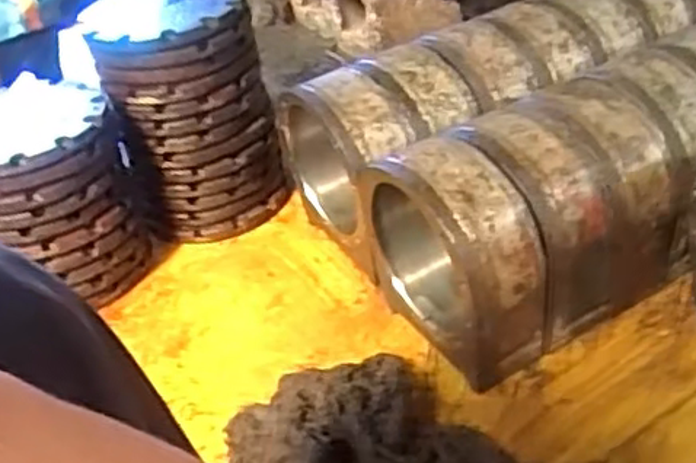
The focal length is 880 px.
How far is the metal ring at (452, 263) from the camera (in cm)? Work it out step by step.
Opposite edges: (402, 149), (519, 368)
Physical size ≈ 27.8 cm
Apparent size = √((519 − 402)² + (368 − 149)²) = 248 px
Depth = focal length × physical size / apparent size = 880 × 27.8 / 248 = 98.6 cm
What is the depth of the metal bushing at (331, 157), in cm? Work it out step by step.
Opposite edges: (389, 93), (309, 211)
Physical size ≈ 18.8 cm
Apparent size = √((389 − 309)² + (211 − 93)²) = 143 px
Depth = focal length × physical size / apparent size = 880 × 18.8 / 143 = 115.7 cm
